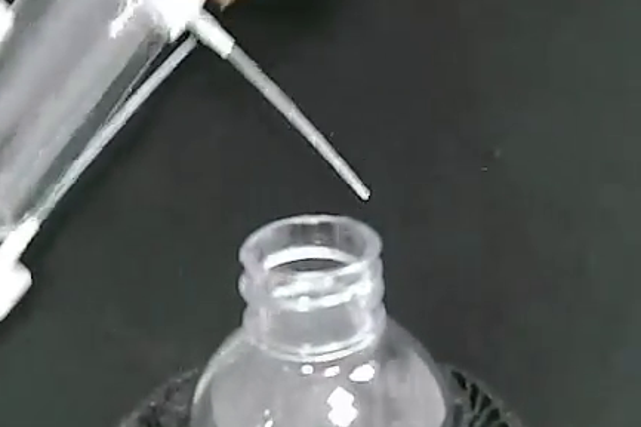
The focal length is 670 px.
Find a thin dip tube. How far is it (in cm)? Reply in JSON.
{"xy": [290, 114], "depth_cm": 28.1}
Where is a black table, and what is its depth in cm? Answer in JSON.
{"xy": [598, 168], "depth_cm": 35.6}
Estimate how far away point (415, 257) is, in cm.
31.5
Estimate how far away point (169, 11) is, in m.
0.241
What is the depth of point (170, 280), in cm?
26.9
